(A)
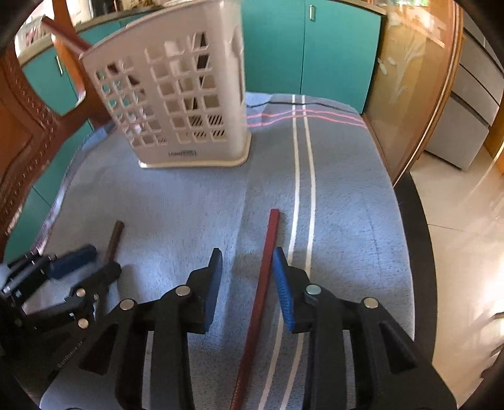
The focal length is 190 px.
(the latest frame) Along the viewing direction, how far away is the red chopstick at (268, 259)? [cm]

13.2

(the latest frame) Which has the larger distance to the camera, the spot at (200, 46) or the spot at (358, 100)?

spot at (358, 100)

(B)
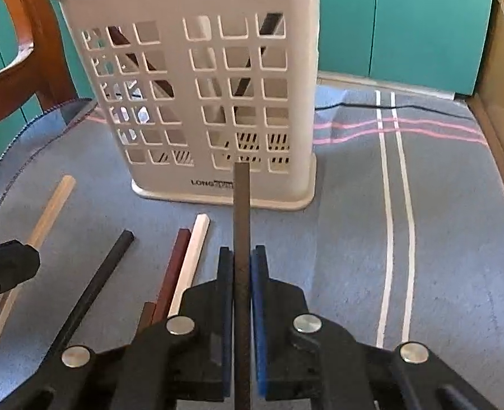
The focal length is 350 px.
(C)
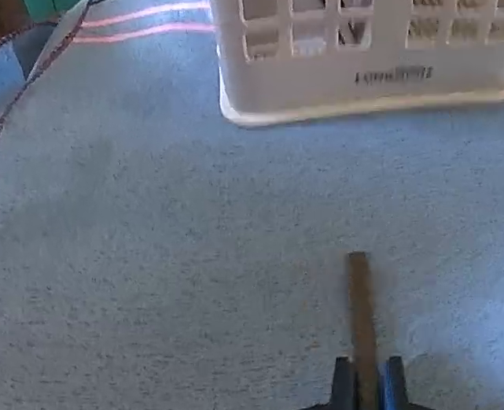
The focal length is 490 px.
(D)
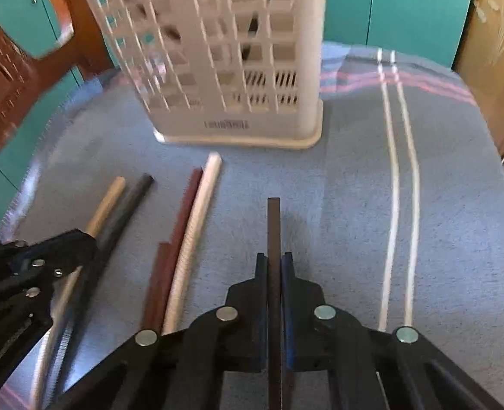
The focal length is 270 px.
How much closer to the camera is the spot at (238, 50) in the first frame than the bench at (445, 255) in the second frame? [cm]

6.3

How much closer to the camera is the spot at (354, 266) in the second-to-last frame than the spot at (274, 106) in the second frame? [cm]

2.8

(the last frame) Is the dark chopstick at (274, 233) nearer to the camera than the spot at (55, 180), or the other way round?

dark chopstick at (274, 233)

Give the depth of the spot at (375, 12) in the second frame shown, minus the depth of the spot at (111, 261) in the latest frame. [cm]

84.5

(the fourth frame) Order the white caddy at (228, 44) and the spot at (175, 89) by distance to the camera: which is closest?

white caddy at (228, 44)

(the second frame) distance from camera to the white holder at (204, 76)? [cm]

16.9

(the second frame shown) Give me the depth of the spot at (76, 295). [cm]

19.1

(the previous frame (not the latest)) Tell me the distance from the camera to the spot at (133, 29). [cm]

25.0

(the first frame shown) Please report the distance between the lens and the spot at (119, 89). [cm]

12.3

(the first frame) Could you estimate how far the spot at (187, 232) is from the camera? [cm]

15.2

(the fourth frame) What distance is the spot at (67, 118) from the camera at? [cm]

24.0

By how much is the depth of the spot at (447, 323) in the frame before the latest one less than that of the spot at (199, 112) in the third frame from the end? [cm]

5.5

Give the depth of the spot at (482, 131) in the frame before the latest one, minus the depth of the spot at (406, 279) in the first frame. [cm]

8.5

